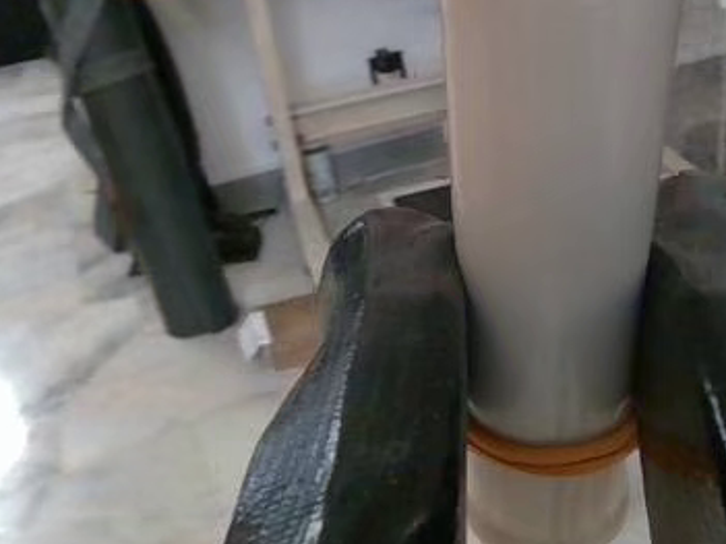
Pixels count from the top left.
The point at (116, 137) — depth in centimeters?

128

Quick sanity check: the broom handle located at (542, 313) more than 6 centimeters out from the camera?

yes

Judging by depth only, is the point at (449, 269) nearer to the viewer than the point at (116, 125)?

yes

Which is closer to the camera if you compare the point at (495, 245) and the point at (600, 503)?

point at (495, 245)

